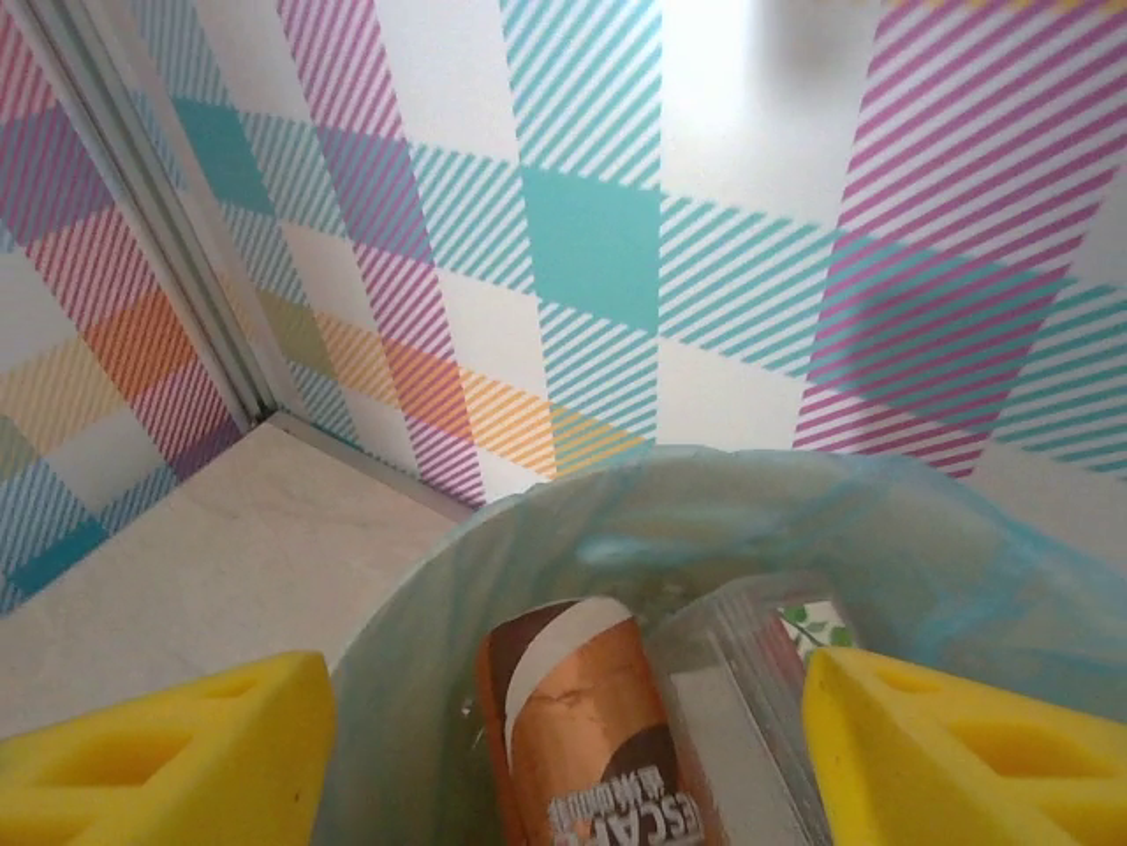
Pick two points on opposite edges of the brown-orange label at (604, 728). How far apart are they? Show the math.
Real size ≈ 5.3 cm
Edge pixels: (492, 748), (666, 718)
Size in the image = √((666 - 492)² + (748 - 718)²) = 177 px
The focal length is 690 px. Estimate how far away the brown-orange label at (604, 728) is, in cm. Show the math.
Depth = focal length · real size / size in the image = 690 · 5.3 / 177 = 20.7 cm
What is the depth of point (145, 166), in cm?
61.3
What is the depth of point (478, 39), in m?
0.348
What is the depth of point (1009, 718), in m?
0.070
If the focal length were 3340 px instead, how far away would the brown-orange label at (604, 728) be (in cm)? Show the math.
Depth = focal length · real size / size in the image = 3340 · 5.3 / 177 = 100.0 cm
